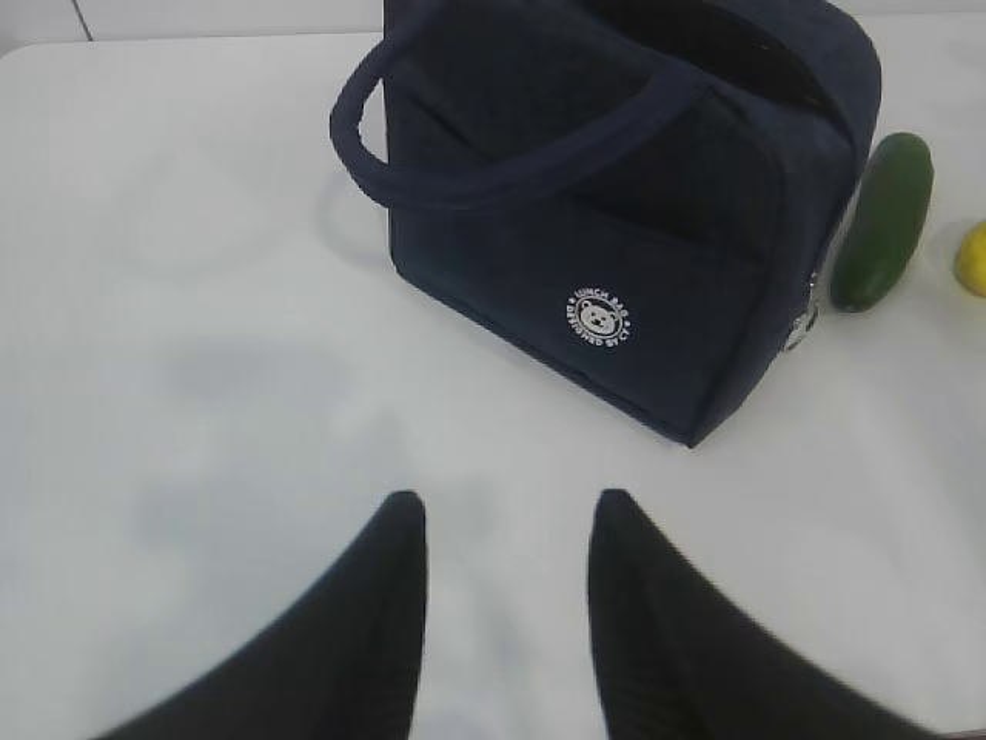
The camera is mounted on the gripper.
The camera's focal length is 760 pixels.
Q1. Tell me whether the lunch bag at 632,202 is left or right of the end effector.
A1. The lunch bag at 632,202? right.

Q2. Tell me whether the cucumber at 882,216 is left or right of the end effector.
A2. The cucumber at 882,216? right.

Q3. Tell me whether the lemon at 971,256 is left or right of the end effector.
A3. The lemon at 971,256? right.

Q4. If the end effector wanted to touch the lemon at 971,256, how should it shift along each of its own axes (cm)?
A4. You'd move 27 cm to the right, 4 cm down and 33 cm forward.

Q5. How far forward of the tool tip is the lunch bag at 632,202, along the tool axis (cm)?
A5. 21 cm more.

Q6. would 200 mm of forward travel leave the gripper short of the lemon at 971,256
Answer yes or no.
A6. yes

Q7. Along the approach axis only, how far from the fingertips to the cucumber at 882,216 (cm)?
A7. Something like 33 cm.

